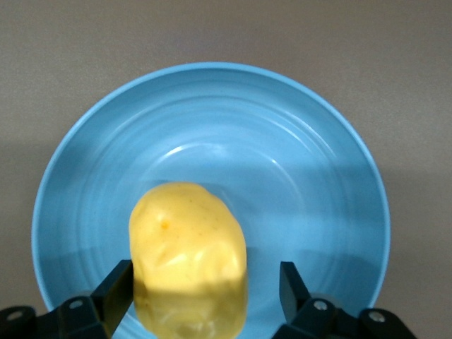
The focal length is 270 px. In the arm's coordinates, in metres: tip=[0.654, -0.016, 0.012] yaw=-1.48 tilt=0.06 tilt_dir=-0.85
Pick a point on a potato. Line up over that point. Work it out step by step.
Potato: at (188, 254)
Where the gripper would land: (209, 270)
Gap right in the picture ~ -0.009 m
Gap up in the picture ~ 0.026 m
Picture right, in the arm's axes = (cos(yaw), sin(yaw)) = (cos(-1.48), sin(-1.48)) = (0.091, -0.996)
Picture up, in the arm's axes = (-sin(yaw), cos(yaw)) = (0.996, 0.091)
Move = gap right * picture right + gap up * picture up = -0.009 * (0.091, -0.996) + 0.026 * (0.996, 0.091) = (0.025, 0.011) m
Target = tip + move = (0.654, -0.016) + (0.025, 0.011) = (0.679, -0.005) m
Length of the move = sqrt(0.025**2 + 0.011**2) = 0.027 m
Lined up to begin with (within 0.02 m)? 0.027 >= 0.02, so no
